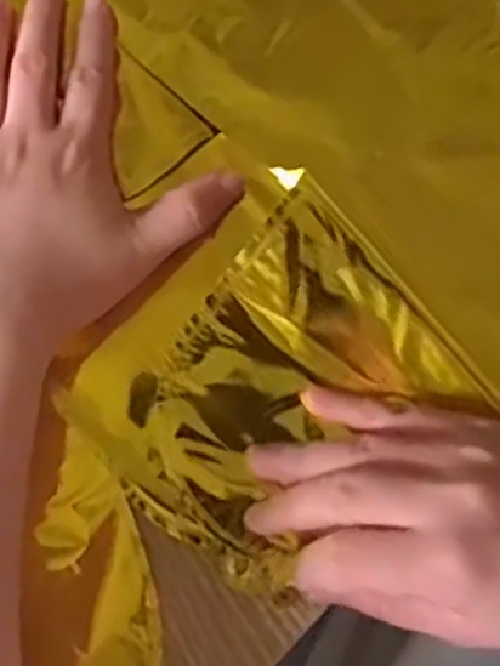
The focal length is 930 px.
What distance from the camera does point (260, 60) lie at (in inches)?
15.04

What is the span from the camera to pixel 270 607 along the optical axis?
0.354m

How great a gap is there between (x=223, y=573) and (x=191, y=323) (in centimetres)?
9.5

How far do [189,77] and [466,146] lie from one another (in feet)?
0.388

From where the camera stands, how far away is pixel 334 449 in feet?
1.127

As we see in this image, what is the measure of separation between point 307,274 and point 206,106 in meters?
0.083

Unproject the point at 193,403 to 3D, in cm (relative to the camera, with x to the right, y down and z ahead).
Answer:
(-2.3, 2.7, 36.5)

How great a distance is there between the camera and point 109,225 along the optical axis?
1.134 feet

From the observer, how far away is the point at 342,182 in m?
0.375

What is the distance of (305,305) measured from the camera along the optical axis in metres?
0.366

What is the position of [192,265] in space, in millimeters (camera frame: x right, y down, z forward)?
(-23, -28, 369)

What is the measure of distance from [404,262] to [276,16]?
0.386 feet

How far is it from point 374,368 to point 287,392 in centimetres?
3.5

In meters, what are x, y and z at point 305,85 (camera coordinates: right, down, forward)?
(0.023, -0.103, 0.382)

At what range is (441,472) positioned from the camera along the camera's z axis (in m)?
0.320

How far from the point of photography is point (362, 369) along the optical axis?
362 mm

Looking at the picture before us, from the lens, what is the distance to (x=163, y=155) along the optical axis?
37.4 centimetres
